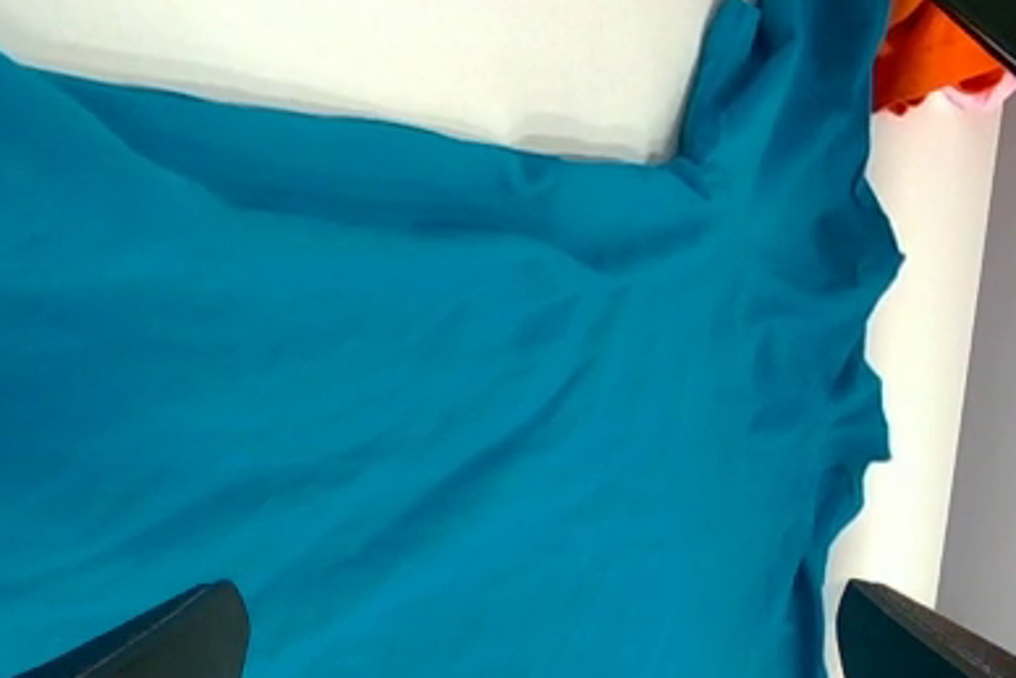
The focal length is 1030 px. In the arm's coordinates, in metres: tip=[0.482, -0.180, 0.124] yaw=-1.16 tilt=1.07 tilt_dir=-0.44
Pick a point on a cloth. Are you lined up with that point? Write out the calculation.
Cloth: pixel (517, 428)
Spot straight below the gripper: (113, 484)
Error right in the picture ≈ 0.132 m
Error up in the picture ≈ -0.012 m (measured in the arm's xy plane; from this camera angle, the point appears above the landing spot)
Picture right, in the arm's axes = (cos(yaw), sin(yaw)) = (cos(-1.16), sin(-1.16)) = (0.399, -0.917)
Picture up, in the arm's axes = (-sin(yaw), cos(yaw)) = (0.917, 0.399)
Move = error right × picture right + error up × picture up = 0.132 × (0.399, -0.917) + (-0.012) × (0.917, 0.399) = (0.042, -0.126) m
Target = tip + move = (0.482, -0.180) + (0.042, -0.126) = (0.524, -0.306) m
Distance to move = √(0.042² + (-0.126)²) = 0.133 m
Lined up (within 0.02 m)? 0.133 ≥ 0.02, so no
